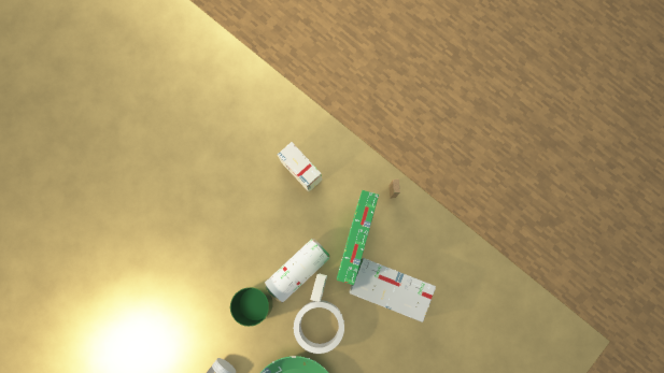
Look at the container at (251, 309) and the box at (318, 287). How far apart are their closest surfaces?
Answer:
0.08 m.
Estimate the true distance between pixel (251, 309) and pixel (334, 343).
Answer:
0.18 m.
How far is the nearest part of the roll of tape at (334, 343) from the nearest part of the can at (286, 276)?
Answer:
0.03 m.
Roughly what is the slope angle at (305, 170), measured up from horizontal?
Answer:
0 deg.
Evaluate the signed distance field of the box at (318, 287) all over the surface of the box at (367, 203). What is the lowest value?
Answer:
0.02 m.
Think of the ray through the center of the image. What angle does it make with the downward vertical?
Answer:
11 deg.
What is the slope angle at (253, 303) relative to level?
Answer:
0 deg.
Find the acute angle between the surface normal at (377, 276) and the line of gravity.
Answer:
0 deg.
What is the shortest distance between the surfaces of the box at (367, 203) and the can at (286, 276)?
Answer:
0.02 m.
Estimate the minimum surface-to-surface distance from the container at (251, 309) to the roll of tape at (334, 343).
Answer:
0.05 m.
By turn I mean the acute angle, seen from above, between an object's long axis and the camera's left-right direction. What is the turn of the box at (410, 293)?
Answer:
22 deg.
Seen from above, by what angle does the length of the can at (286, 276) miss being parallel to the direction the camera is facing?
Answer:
50 deg.
